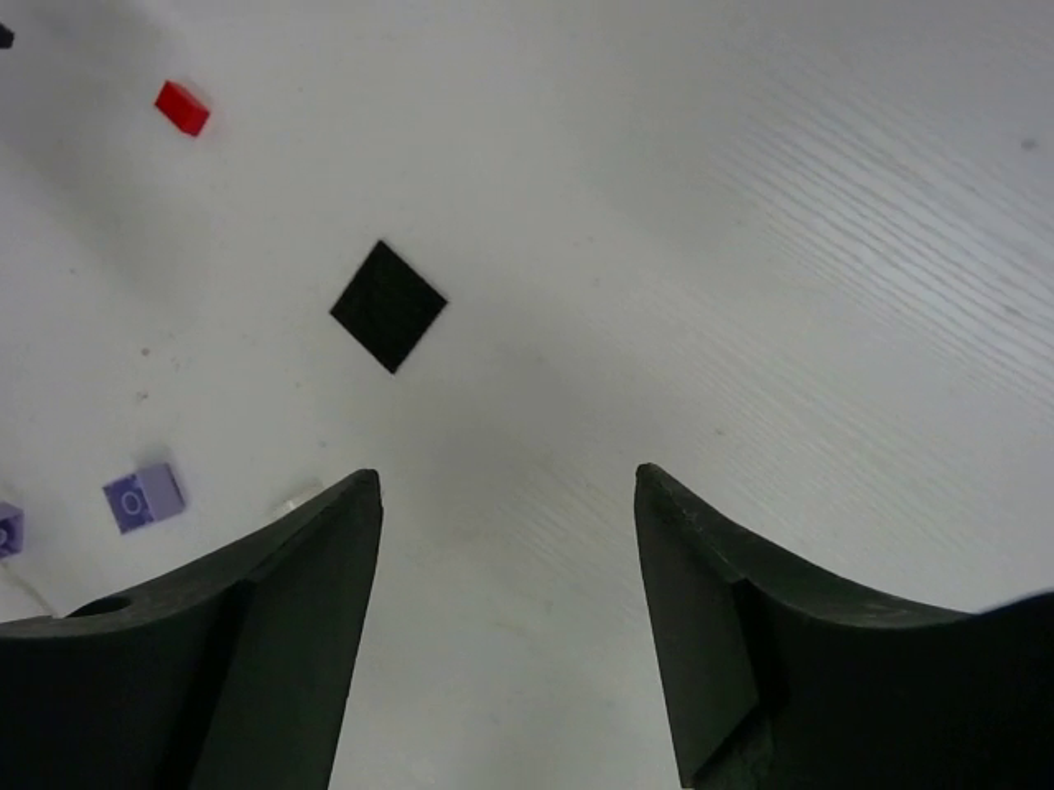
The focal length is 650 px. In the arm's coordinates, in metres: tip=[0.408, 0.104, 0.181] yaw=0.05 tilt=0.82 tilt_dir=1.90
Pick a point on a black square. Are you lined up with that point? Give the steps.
Black square: at (389, 305)
Going straight down, the gripper lands at: (618, 408)
Gap right in the picture ≈ -0.114 m
Gap up in the picture ≈ 0.050 m
Picture right, in the arm's axes = (cos(yaw), sin(yaw)) = (cos(0.05), sin(0.05)) = (0.999, 0.050)
Picture up, in the arm's axes = (-sin(yaw), cos(yaw)) = (-0.050, 0.999)
Move = gap right × picture right + gap up × picture up = -0.114 × (0.999, 0.050) + 0.050 × (-0.050, 0.999) = (-0.116, 0.044) m
New position = tip + move = (0.408, 0.104) + (-0.116, 0.044) = (0.292, 0.148) m
Distance to move = √((-0.116)² + 0.044²) = 0.124 m
Lined up (within 0.02 m)? 0.124 ≥ 0.02, so no
